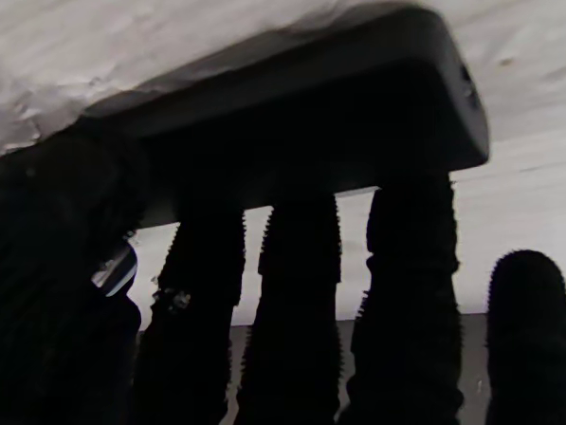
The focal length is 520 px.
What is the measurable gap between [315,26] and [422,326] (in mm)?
67

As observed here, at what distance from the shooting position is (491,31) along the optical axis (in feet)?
0.279

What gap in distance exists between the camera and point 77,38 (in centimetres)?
8.3

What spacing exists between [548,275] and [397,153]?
0.188ft

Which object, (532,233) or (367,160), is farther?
(532,233)

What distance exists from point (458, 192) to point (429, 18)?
3.44 inches

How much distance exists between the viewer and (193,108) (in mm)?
91

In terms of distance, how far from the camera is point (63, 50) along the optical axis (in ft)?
0.281

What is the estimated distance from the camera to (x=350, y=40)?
0.080 metres

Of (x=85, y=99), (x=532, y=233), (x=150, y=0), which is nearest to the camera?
(x=150, y=0)

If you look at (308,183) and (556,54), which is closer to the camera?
(556,54)

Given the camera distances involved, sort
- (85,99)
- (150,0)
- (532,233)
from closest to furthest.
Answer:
(150,0) < (85,99) < (532,233)

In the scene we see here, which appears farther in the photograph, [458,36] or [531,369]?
[531,369]

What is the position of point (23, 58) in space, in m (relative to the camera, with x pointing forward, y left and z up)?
(0.087, 0.045, 0.027)

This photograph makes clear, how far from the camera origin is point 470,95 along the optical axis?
0.094 m

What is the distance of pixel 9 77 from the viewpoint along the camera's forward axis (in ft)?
0.305

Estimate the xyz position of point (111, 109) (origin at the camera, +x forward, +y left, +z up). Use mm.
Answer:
(104, 35, 21)

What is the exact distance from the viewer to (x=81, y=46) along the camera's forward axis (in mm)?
85

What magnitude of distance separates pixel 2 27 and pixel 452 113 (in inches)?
2.93

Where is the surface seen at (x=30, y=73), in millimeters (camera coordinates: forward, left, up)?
(92, 46, 25)

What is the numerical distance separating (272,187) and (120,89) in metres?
0.038

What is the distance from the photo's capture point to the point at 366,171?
0.107 metres
